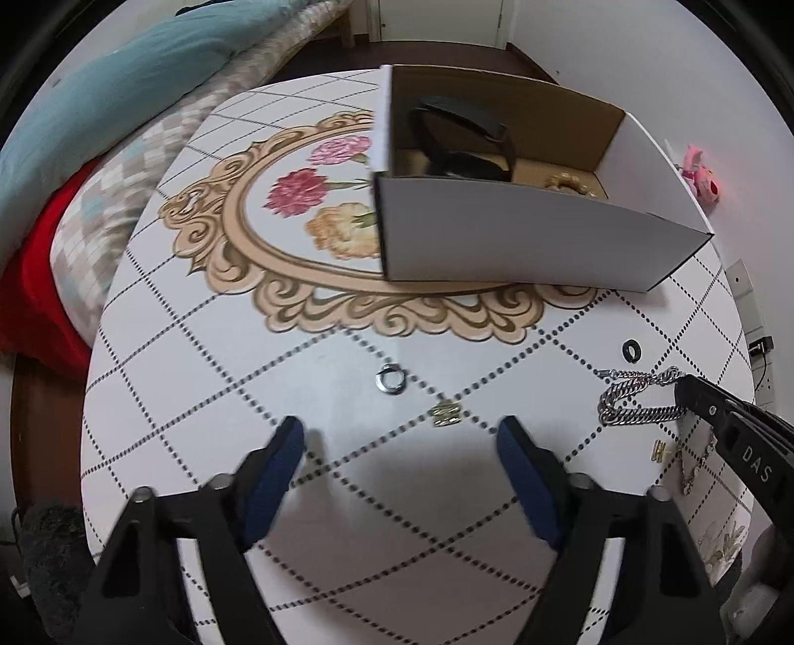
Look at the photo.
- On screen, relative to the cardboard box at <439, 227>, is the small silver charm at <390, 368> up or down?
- down
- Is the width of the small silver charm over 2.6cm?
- no
